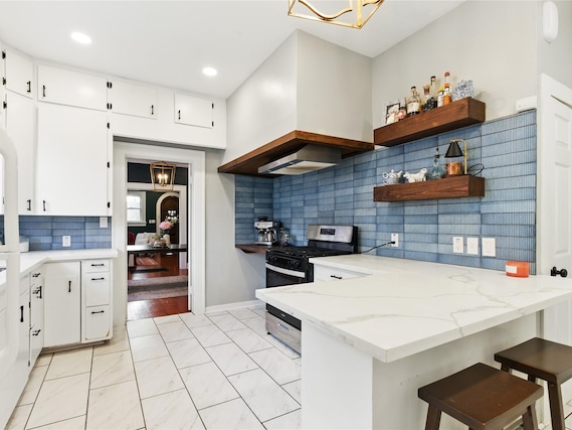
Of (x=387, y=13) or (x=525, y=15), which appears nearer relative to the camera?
(x=525, y=15)

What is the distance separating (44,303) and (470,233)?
3.48 m

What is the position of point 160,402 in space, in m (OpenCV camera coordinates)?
(-0.84, 1.25, 2.03)

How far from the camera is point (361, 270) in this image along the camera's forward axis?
7.08 feet

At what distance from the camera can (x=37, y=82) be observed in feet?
9.23

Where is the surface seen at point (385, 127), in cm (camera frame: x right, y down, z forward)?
(79, -69, 249)

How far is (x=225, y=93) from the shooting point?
11.9ft

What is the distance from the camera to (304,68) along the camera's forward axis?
2.47 m

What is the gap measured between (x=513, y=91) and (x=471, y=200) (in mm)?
691

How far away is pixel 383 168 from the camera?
277 centimetres

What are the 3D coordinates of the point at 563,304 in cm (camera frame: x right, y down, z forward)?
(170, 55, 196)

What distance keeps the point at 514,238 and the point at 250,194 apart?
310 cm

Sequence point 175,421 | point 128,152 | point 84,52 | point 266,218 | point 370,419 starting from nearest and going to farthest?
point 370,419 < point 175,421 < point 84,52 < point 128,152 < point 266,218

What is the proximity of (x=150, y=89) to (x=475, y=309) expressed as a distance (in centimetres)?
355

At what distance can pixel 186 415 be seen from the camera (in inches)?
75.1

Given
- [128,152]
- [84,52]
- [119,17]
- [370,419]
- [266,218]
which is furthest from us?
[266,218]

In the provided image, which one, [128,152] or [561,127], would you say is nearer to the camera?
[561,127]

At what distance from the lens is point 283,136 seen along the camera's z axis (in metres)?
2.55

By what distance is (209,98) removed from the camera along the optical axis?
12.2 ft

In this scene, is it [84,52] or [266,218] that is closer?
[84,52]

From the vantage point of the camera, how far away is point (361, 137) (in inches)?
109

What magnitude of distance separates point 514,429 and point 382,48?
8.96 feet

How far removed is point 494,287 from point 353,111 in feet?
5.91
